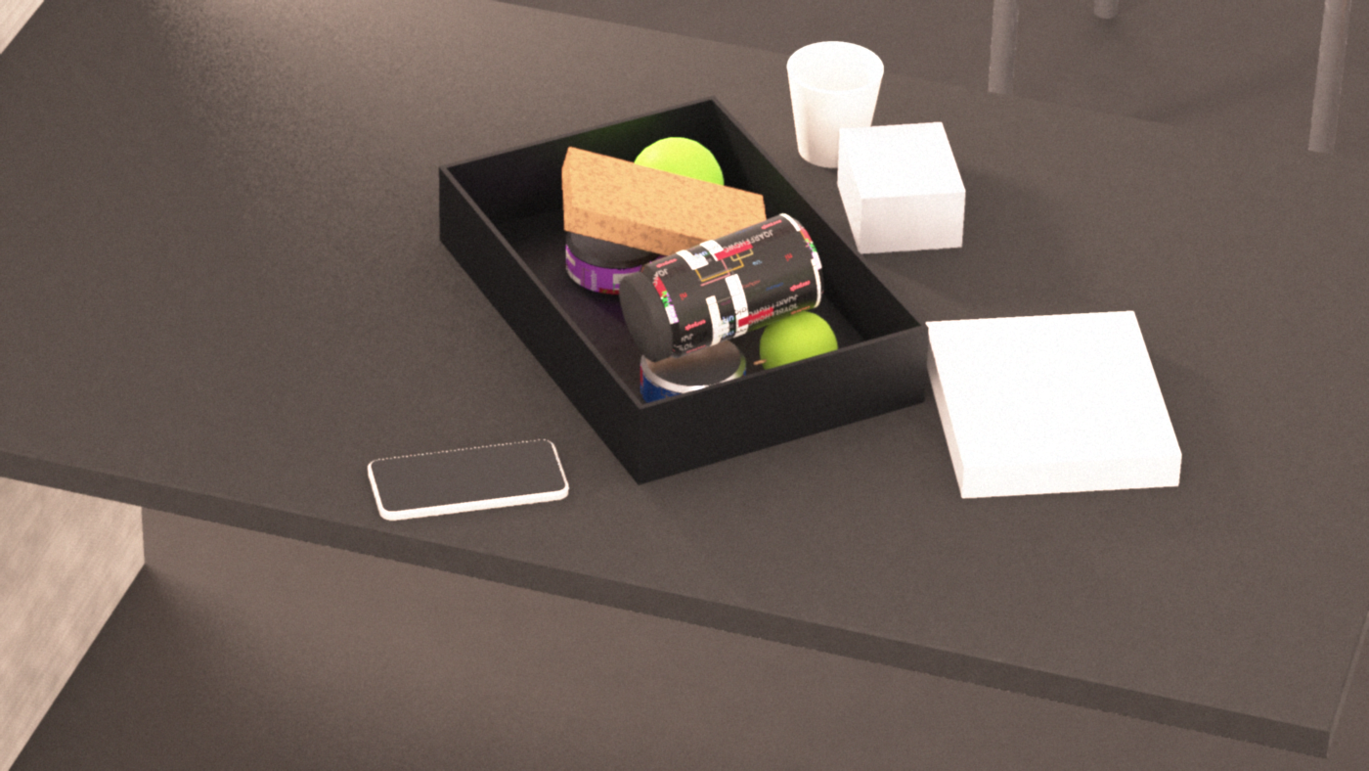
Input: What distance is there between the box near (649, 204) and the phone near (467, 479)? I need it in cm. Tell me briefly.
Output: Roughly 30 cm in a straight line.
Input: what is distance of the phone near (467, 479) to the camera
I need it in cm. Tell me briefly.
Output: That's 383 cm.
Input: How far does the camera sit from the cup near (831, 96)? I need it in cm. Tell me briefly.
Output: I'd say 416 cm.
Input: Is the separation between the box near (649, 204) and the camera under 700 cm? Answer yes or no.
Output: yes
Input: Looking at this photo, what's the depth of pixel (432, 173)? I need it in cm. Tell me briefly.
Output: I'd estimate 420 cm.
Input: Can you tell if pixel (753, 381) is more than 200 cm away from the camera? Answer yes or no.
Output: yes
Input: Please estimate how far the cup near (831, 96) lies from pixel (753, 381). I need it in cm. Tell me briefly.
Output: Just about 41 cm.
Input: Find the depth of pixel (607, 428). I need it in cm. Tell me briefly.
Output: Looks like 387 cm.
